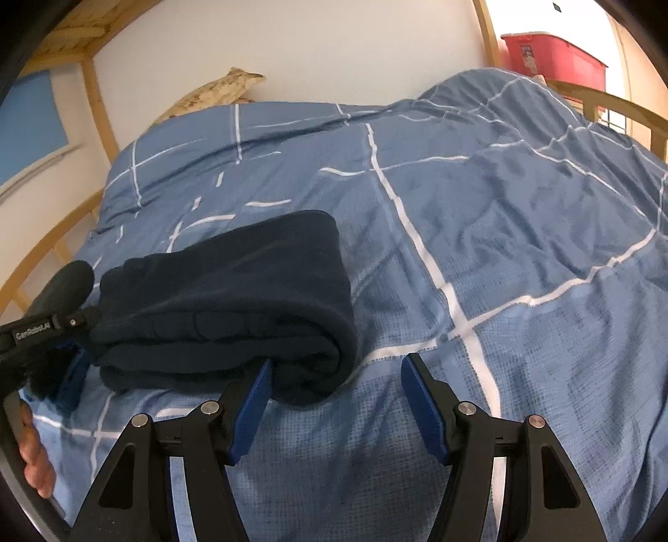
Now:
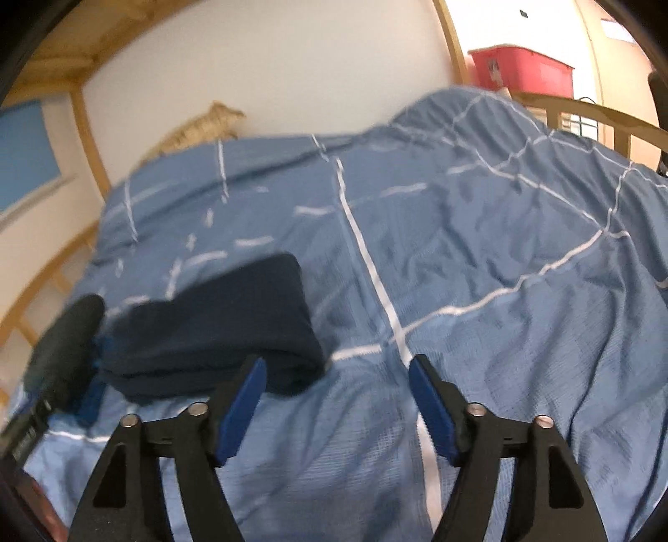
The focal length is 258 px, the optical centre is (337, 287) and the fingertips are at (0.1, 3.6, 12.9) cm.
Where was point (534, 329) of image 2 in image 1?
[614, 331]
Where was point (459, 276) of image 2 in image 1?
[526, 258]
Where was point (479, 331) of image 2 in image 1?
[560, 329]
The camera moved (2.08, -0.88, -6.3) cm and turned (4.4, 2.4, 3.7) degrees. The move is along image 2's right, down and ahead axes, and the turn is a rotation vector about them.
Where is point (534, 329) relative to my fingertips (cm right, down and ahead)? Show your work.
Same point in image 1: (614, 331)
Lens distortion: too large to triangulate
Depth ≈ 15.8 cm
Right of the camera ≈ 15.6 cm
Down from the camera ≈ 3.3 cm
From the fingertips = (right, down, depth) − fingertips = (15.6, 3.3, 15.8) − (0.1, 3.6, 12.9) = (15.5, -0.3, 2.9) cm
Would closing now pinch that exact spot? no
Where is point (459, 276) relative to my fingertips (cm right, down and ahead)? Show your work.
Same point in image 1: (526, 258)
Lens distortion: too large to triangulate
Depth ≈ 23.2 cm
Right of the camera ≈ 11.9 cm
Down from the camera ≈ -1.1 cm
From the fingertips = (right, down, depth) − fingertips = (11.9, -1.1, 23.2) − (0.1, 3.6, 12.9) = (11.8, -4.7, 10.3) cm
Would closing now pinch that exact spot? no
